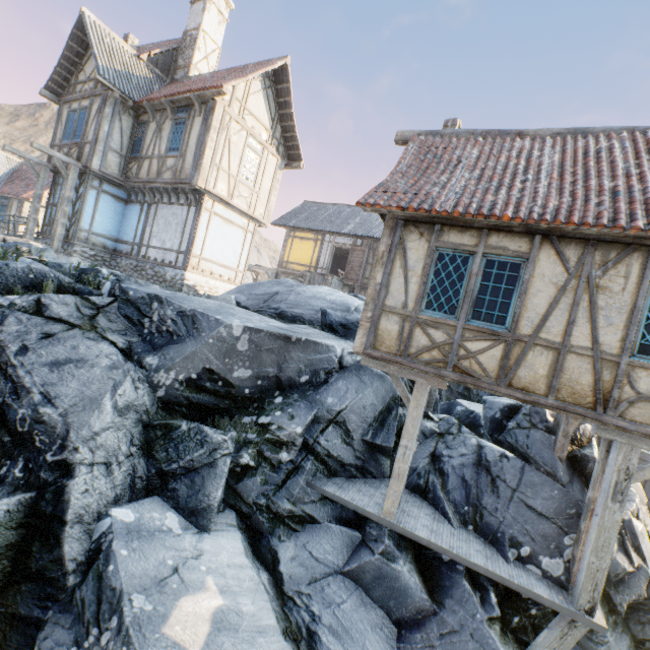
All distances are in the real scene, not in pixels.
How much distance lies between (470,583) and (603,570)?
212 centimetres

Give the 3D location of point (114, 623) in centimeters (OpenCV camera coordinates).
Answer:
(-283, 401, 437)

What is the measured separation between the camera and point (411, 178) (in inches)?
289

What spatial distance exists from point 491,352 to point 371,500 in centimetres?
403

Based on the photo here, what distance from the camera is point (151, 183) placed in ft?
41.2

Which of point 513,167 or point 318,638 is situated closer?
point 318,638

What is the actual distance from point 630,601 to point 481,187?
1019 cm

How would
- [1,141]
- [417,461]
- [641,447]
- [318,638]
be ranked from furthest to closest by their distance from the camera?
[1,141], [417,461], [318,638], [641,447]

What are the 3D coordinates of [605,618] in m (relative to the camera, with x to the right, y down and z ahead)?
(6.60, 6.88, 7.64)

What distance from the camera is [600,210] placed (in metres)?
5.30

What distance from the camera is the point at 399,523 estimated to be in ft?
21.1

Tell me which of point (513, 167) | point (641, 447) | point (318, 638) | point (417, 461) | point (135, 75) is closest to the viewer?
point (641, 447)

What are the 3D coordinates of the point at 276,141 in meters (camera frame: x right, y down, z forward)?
(-2.11, -8.03, 14.23)

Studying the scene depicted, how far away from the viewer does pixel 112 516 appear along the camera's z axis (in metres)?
5.13

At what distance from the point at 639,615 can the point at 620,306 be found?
859 centimetres

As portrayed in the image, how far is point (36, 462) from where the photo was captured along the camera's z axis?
507cm

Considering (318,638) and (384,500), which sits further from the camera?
(384,500)

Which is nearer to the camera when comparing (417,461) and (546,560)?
(546,560)

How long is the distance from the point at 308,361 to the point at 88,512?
15.4ft

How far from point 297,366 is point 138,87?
14.1 metres

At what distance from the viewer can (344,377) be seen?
801cm

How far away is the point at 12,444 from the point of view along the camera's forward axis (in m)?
5.14

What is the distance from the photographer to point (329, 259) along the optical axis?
2058 cm
